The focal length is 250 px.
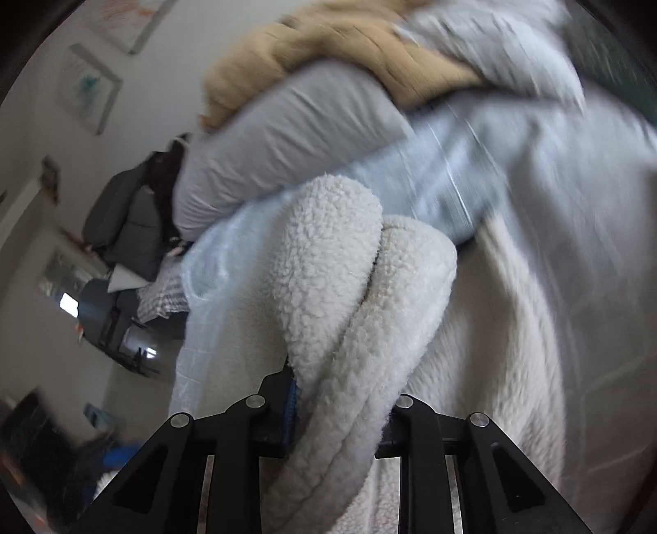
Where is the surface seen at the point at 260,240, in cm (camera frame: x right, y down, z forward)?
(-14.5, -10.0, 51.5)

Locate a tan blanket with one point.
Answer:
(341, 54)

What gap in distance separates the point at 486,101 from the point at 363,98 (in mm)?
236

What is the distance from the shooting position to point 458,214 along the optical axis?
25.7 cm

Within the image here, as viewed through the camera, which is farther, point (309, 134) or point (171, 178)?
point (171, 178)

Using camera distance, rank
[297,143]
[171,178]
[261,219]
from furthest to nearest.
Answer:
[171,178] > [261,219] > [297,143]

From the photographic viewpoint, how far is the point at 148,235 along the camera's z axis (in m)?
1.051

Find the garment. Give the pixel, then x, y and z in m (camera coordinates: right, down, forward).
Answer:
(349, 312), at (0.007, 0.009, 0.094)

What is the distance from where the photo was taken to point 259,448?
6.2cm

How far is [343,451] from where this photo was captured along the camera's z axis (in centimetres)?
6.3

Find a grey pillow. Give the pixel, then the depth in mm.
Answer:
[279,144], 448 mm

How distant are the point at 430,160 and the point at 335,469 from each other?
41.1 cm

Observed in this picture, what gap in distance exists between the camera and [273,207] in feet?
1.772

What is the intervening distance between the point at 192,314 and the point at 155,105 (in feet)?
3.901

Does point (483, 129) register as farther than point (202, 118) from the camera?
No

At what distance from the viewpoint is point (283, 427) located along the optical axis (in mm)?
67

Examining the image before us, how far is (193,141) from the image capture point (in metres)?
0.726

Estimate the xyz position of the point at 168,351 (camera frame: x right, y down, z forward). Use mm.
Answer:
(-1197, 473, 1572)

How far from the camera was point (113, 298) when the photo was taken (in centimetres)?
120.7

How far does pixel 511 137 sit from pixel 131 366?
2.699 meters
